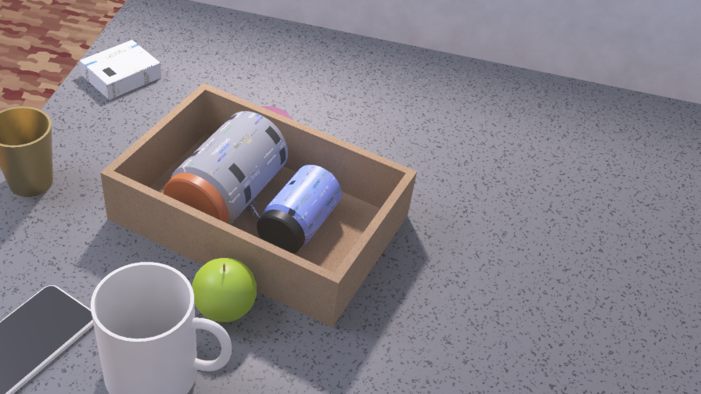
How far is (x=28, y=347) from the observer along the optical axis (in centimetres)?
83.4

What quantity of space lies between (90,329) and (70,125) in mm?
335

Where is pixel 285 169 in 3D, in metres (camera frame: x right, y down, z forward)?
(-0.084, -0.036, 1.066)

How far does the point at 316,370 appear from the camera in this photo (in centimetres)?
85.8

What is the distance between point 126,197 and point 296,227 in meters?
0.19

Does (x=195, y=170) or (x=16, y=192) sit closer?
(x=195, y=170)

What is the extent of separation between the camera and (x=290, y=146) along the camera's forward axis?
1040 mm

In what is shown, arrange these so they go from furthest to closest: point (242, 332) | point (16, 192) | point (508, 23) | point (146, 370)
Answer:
1. point (508, 23)
2. point (16, 192)
3. point (242, 332)
4. point (146, 370)

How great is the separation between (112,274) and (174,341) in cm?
9.0

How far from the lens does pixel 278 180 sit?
1.05m

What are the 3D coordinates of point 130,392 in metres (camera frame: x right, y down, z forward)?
(-0.207, 0.184, 0.784)

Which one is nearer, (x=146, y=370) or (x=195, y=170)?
(x=146, y=370)

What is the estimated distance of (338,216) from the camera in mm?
1015

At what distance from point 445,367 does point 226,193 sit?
0.30 metres

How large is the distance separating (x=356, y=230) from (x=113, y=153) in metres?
0.33

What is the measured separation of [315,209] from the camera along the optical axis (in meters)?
0.95

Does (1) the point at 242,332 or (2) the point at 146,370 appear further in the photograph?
(1) the point at 242,332

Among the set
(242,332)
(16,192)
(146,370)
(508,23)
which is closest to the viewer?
(146,370)

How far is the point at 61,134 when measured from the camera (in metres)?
1.07

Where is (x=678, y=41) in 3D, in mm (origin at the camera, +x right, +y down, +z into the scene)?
(514, -243, 1304)

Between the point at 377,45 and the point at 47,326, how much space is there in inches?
26.43

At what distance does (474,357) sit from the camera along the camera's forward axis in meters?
0.89

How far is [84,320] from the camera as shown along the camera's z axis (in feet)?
2.83
